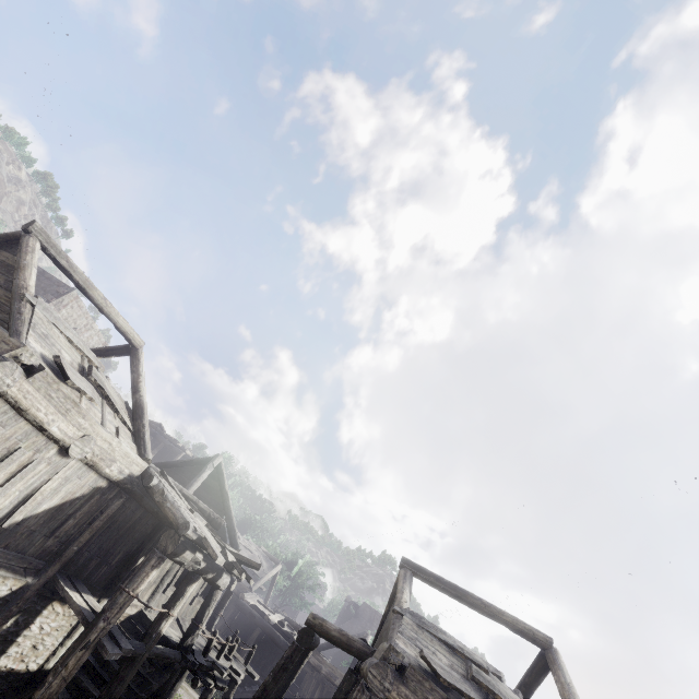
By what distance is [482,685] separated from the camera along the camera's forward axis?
26.2ft

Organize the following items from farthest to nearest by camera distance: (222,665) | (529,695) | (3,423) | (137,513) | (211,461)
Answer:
(211,461), (222,665), (529,695), (137,513), (3,423)

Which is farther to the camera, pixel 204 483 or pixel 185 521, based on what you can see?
pixel 204 483

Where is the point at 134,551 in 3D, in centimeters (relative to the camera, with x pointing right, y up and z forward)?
(-661, -620, 1076)

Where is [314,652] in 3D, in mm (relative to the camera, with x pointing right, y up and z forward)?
(-2477, -21151, 24391)

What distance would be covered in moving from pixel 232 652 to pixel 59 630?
788cm

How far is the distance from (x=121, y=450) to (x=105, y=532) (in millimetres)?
2462

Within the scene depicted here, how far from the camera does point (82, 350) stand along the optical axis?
930 centimetres

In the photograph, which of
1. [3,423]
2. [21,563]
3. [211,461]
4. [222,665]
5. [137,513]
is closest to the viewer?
[3,423]

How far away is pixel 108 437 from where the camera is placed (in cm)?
888

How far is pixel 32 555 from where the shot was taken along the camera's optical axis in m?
8.07

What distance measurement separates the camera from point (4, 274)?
28.9 ft

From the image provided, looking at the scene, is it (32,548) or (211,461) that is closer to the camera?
(32,548)

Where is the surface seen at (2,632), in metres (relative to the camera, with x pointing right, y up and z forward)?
(-7.89, -6.45, 7.95)

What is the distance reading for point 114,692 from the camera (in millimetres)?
8562

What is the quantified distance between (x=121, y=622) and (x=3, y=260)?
11.4m

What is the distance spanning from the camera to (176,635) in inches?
477

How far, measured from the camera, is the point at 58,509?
828cm

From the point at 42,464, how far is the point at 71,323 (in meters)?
22.6

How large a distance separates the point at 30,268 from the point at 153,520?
26.3ft

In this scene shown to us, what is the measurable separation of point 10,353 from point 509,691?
1326cm

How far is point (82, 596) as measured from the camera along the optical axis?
8602mm

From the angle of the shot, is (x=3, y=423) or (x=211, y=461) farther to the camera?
(x=211, y=461)
